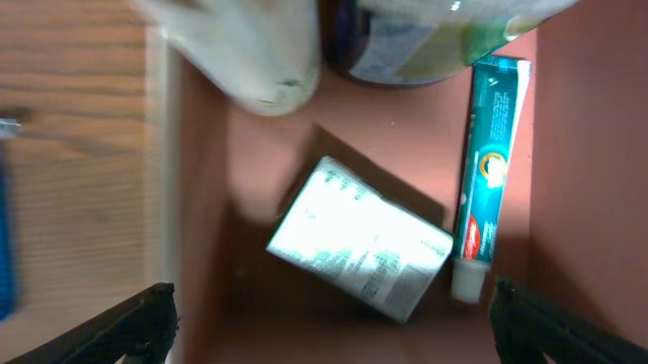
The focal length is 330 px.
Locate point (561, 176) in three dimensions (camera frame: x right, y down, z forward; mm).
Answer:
(131, -4, 181)

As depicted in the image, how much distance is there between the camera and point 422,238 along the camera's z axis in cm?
17.4

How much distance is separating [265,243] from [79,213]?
11.1 centimetres

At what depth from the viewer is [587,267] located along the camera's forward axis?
16.2 centimetres

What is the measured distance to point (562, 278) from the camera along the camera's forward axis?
0.179 m

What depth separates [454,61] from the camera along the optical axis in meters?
0.141

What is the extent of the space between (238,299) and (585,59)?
9.04 inches

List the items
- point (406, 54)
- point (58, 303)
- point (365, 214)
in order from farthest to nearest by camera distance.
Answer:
point (58, 303), point (365, 214), point (406, 54)

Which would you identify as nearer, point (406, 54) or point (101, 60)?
point (406, 54)

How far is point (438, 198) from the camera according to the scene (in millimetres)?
202

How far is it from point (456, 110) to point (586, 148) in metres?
0.069

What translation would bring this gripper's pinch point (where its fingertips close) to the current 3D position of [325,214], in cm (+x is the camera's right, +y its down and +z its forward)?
(0.0, -1.7, 7.4)

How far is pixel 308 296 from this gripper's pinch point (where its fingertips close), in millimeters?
111

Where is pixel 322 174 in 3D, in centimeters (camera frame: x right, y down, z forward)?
(-0.2, -0.4, 16.8)

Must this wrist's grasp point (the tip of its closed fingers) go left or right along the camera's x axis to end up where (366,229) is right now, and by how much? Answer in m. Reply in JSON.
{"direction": "right", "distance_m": 0.021}

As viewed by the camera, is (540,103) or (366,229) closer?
(366,229)

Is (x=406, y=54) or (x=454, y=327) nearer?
(x=406, y=54)

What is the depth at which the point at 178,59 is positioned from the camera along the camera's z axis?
11.6 cm

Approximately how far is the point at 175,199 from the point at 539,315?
4.34 inches

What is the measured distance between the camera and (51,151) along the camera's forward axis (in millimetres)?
189

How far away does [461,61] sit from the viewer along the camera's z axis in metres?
0.143

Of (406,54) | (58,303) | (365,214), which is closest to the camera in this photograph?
(406,54)

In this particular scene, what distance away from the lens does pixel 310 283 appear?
0.199 metres

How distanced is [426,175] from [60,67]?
0.224 meters

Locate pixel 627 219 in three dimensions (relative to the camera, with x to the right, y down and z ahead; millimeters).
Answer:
(132, 16, 143)

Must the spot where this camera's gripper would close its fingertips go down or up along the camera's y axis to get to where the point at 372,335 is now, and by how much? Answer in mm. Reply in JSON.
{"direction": "down", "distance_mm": 48}
